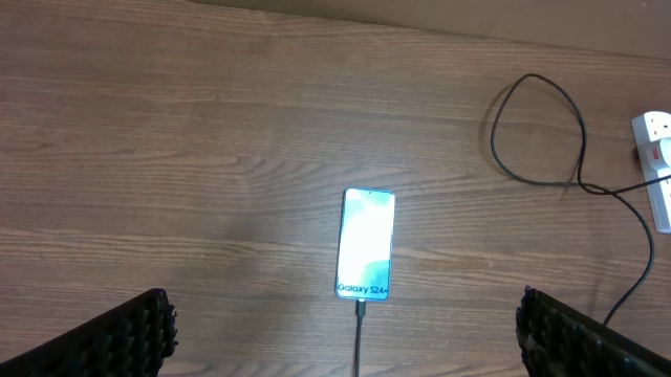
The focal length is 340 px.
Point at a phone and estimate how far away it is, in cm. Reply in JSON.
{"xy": [367, 228], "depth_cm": 49.8}
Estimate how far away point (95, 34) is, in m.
0.514
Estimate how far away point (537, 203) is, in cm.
54.8
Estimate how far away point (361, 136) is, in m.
0.534
